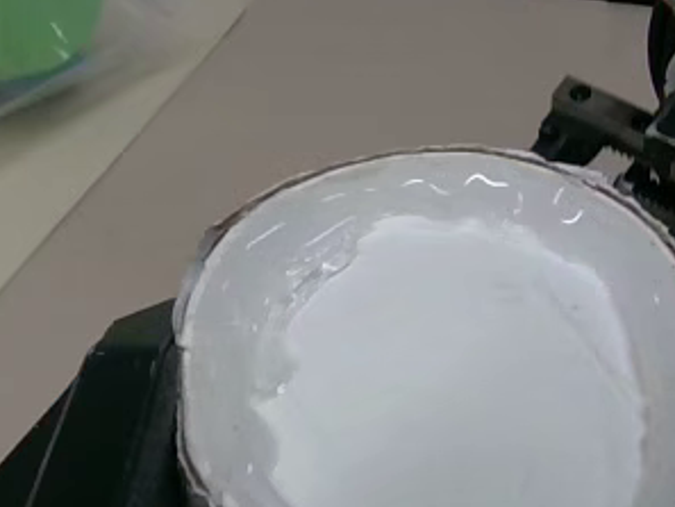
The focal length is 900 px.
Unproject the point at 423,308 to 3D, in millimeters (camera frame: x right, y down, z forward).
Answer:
(7, 5, 78)

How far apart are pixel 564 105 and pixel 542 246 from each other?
169mm

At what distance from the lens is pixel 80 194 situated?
45.0 cm

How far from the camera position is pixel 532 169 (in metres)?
0.087

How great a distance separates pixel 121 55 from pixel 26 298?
237 millimetres

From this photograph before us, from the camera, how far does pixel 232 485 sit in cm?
6.7

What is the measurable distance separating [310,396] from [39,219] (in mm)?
386

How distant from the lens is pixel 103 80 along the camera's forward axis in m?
0.549

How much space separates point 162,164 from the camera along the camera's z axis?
47.7cm

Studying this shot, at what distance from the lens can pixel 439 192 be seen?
85mm

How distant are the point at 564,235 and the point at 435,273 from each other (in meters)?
0.012

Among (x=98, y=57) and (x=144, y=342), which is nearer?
(x=144, y=342)

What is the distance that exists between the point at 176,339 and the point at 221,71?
0.506 meters

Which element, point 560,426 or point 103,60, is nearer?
point 560,426

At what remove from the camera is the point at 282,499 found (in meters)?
0.067

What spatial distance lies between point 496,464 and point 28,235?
15.23 inches

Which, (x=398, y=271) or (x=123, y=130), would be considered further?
(x=123, y=130)

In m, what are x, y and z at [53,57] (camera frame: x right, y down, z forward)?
(-0.149, -0.103, 0.473)

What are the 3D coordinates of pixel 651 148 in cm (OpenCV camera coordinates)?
(7.9, -2.6, 22.6)

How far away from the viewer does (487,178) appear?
8.6 centimetres

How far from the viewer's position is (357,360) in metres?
0.075
